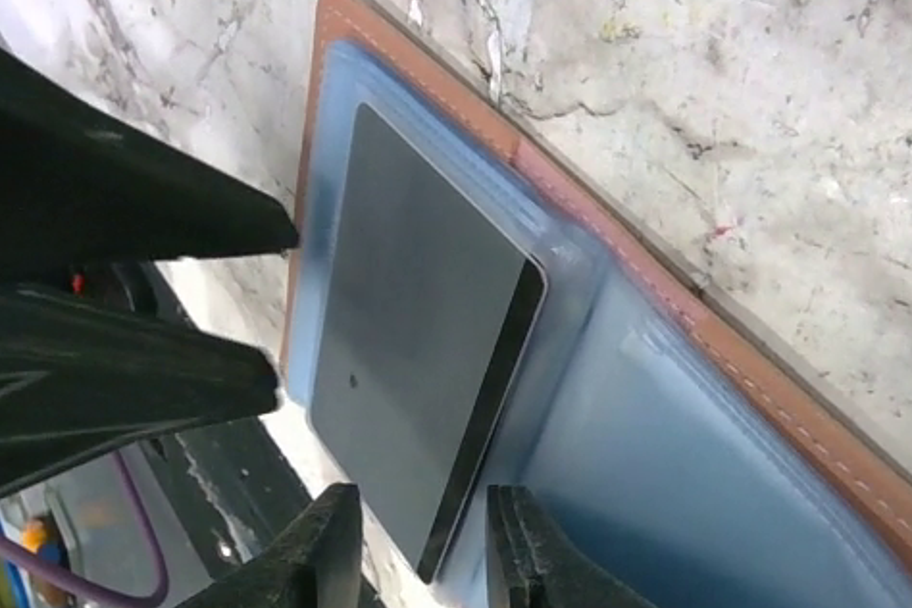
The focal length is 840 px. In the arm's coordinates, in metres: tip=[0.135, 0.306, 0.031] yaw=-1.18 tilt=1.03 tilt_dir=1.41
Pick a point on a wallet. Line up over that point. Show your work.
Wallet: pixel (510, 356)
Going straight down, the gripper lands at: (471, 482)
Offset right in the picture ≈ 0.011 m
Offset up in the picture ≈ 0.028 m
Picture right, in the arm's axes = (cos(yaw), sin(yaw)) = (cos(-1.18), sin(-1.18)) = (0.381, -0.925)
Picture up, in the arm's axes = (-sin(yaw), cos(yaw)) = (0.925, 0.381)
Move = offset right · picture right + offset up · picture up = 0.011 · (0.381, -0.925) + 0.028 · (0.925, 0.381) = (0.030, 0.000) m
Target = tip + move = (0.135, 0.306) + (0.030, 0.000) = (0.165, 0.306) m
Distance to move = √(0.030² + 0.000²) = 0.030 m
Lined up to begin with (within 0.02 m)? 0.030 ≥ 0.02, so no
